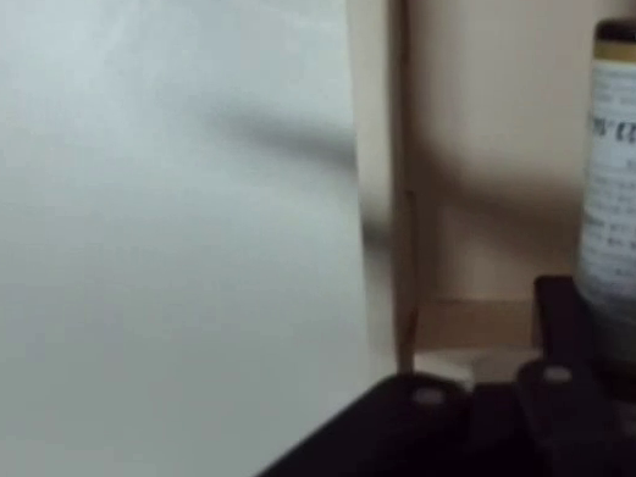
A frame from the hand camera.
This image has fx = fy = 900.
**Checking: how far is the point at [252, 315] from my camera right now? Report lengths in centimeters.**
20.5 centimeters, roughly.

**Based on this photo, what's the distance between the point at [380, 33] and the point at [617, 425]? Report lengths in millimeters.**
88 millimeters or so.

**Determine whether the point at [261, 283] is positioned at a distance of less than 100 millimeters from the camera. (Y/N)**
N

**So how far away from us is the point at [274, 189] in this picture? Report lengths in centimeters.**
About 19.5 centimeters from the camera.

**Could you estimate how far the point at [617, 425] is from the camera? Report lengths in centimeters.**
Around 10.5 centimeters.

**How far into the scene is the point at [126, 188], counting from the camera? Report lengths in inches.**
Roughly 7.9 inches from the viewpoint.

